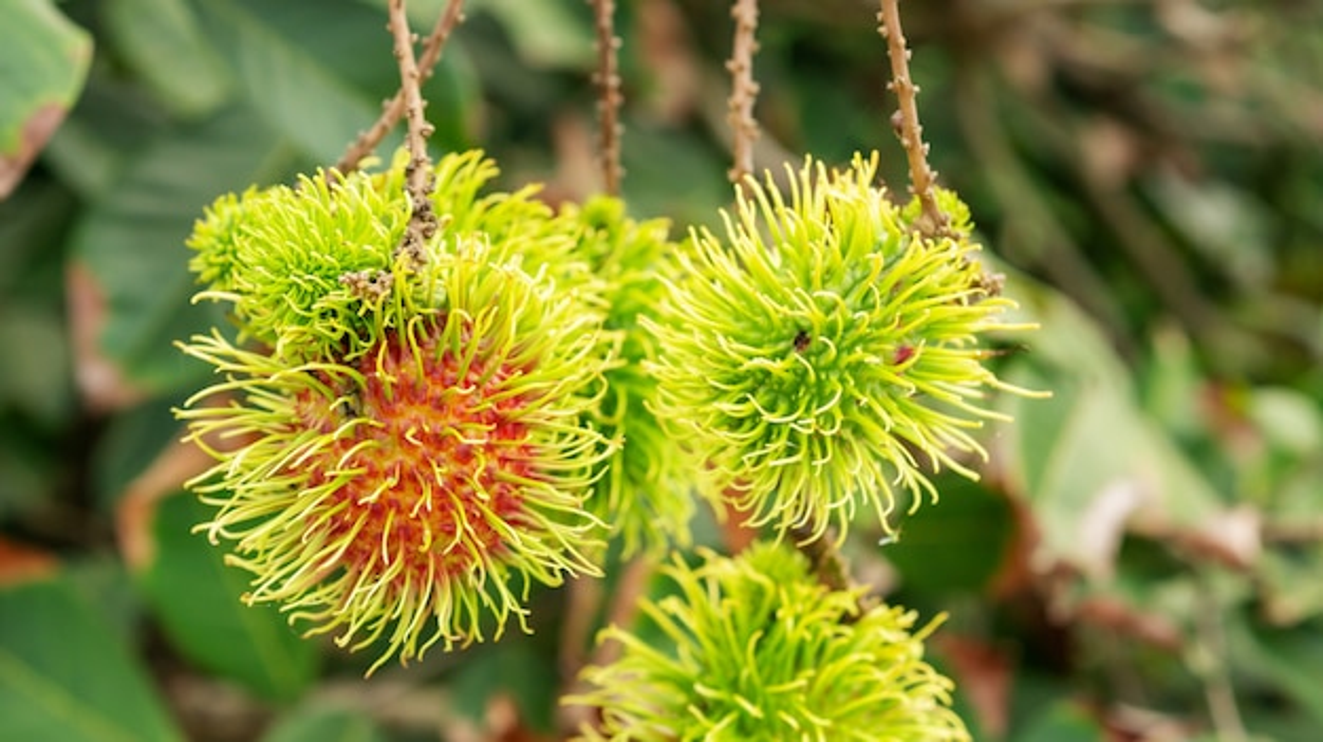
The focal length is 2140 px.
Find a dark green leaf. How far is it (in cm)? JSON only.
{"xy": [159, 237], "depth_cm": 49.9}
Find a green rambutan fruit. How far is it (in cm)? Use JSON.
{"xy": [825, 351], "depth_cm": 33.3}
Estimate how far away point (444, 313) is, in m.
0.33
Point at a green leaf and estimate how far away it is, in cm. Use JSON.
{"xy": [1089, 444], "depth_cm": 49.3}
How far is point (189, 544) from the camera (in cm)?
50.5
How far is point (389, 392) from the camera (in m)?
0.33
